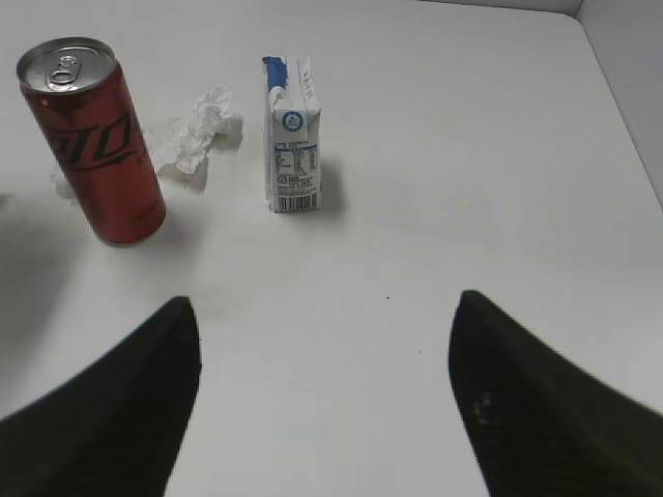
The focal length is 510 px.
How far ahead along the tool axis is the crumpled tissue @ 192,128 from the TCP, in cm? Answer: About 33.8 cm
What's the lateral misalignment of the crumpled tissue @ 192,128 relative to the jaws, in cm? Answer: Left: 11.1 cm
